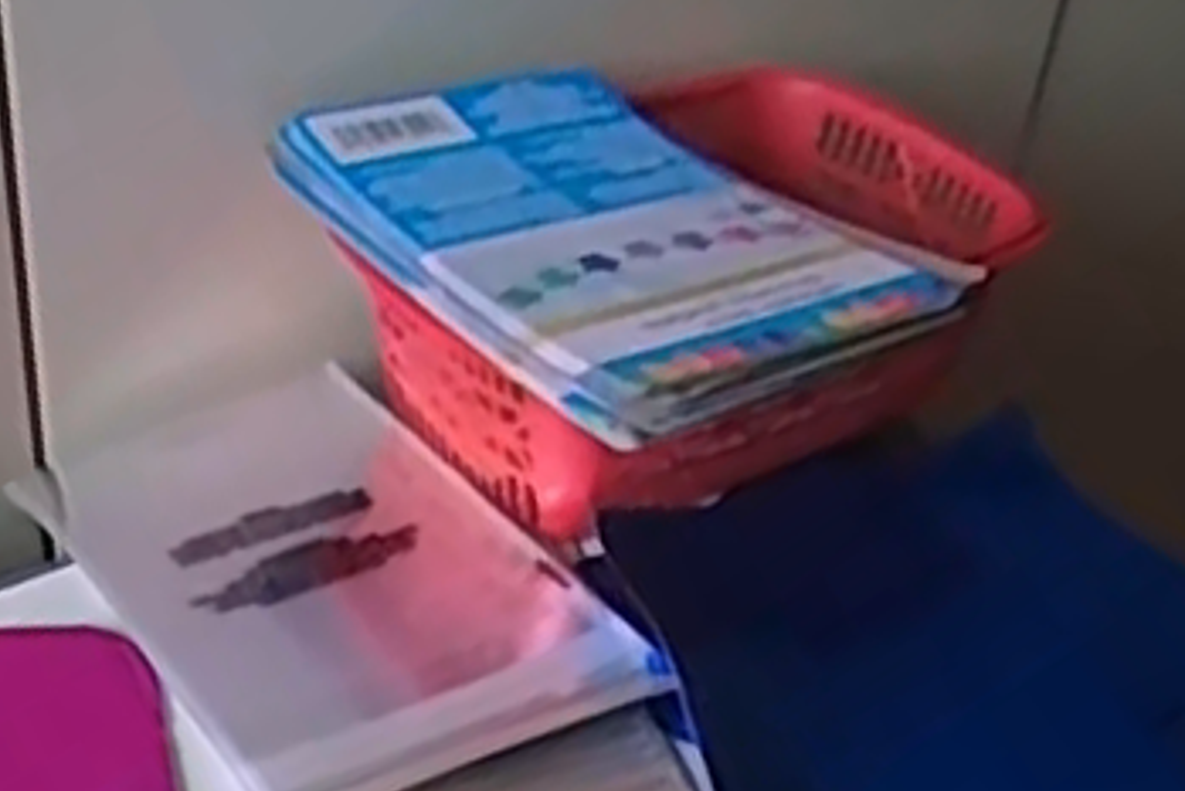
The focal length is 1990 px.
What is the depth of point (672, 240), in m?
0.570
